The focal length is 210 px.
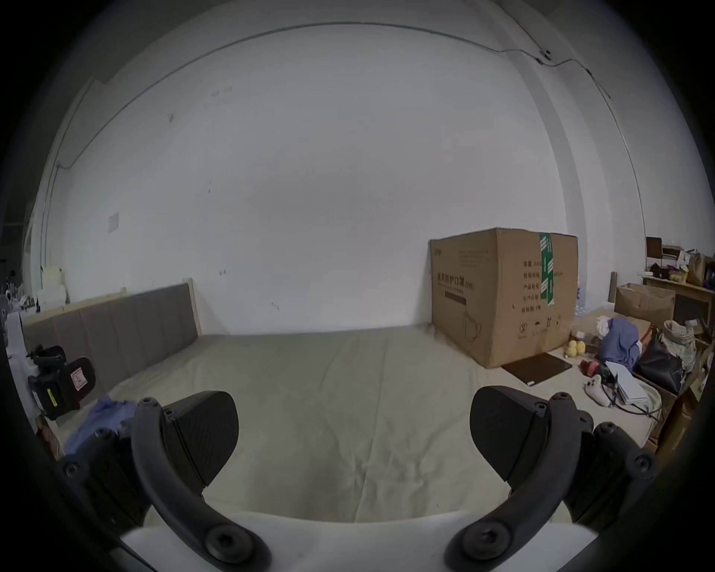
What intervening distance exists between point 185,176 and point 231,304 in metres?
0.993

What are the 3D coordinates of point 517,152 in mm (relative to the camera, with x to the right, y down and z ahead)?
(1192, -1000, 1075)

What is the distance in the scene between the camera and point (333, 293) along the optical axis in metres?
1.190

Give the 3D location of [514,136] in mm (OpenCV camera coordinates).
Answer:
(1201, -1147, 1051)

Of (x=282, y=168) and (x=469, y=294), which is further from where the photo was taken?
(x=282, y=168)

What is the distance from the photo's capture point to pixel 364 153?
42.53 inches

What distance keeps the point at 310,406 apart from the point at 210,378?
1.449ft

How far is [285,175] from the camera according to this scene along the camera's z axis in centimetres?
108.4

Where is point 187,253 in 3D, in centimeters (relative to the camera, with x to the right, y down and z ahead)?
(-113.3, -21.8, 110.2)

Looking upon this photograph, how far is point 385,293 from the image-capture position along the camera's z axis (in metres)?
1.204

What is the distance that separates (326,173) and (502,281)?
103.5 cm

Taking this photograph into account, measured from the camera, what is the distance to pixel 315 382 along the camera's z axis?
0.665 m

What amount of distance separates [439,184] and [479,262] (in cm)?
67.0

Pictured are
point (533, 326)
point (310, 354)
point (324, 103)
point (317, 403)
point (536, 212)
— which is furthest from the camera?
point (536, 212)

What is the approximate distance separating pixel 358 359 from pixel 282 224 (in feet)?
2.734

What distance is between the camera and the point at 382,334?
1107mm

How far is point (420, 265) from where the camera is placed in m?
1.192

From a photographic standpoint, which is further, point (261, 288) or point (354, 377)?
point (261, 288)

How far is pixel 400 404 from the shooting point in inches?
20.73

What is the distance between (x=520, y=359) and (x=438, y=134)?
133.2cm

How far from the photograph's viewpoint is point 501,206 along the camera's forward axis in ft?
3.745

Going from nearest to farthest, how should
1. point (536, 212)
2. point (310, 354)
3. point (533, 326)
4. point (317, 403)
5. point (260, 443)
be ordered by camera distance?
1. point (260, 443)
2. point (317, 403)
3. point (533, 326)
4. point (310, 354)
5. point (536, 212)

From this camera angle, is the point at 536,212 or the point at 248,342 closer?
the point at 248,342
